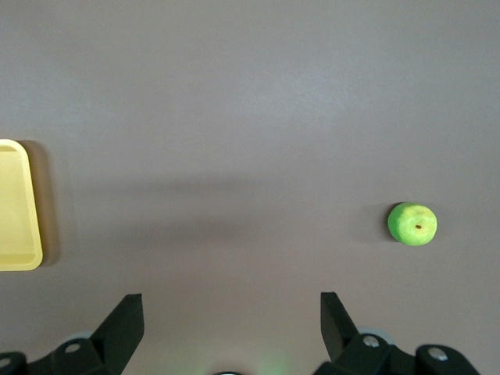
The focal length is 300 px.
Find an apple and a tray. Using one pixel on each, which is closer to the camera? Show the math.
Apple: at (412, 224), depth ≈ 54.3 cm
Tray: at (15, 203), depth ≈ 60.9 cm
Comparison: 54.3 < 60.9
Closer to the camera: apple
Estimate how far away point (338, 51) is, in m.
0.55
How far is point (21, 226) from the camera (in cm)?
61.8
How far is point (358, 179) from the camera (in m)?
0.59
